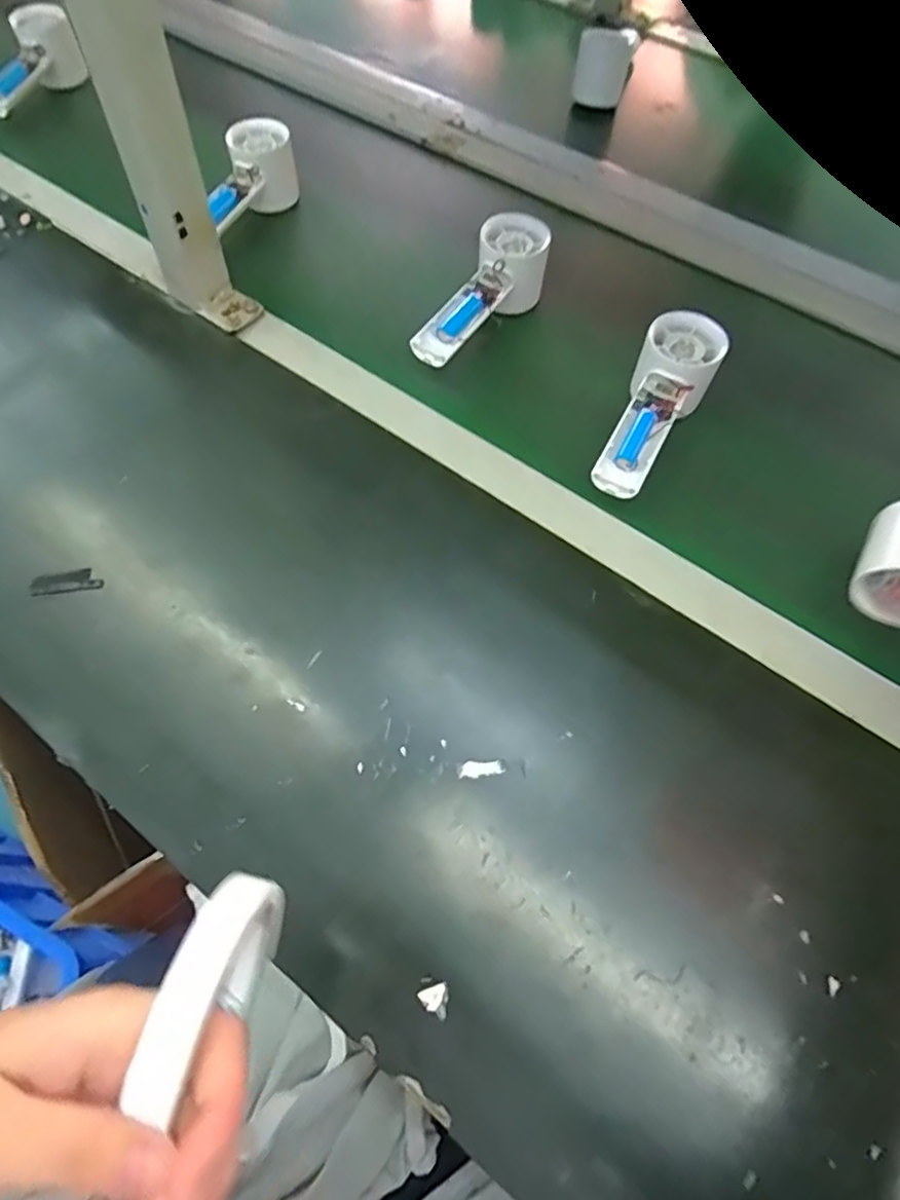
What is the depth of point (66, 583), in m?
0.399
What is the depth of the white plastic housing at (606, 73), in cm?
68.3
